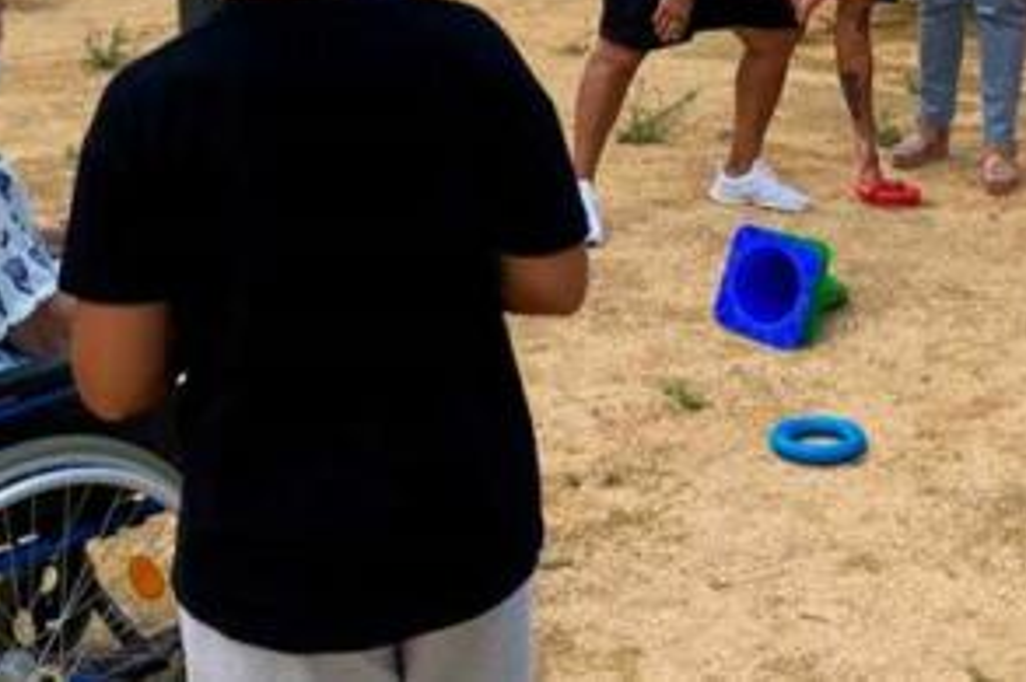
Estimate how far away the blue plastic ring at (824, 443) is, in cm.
389.8
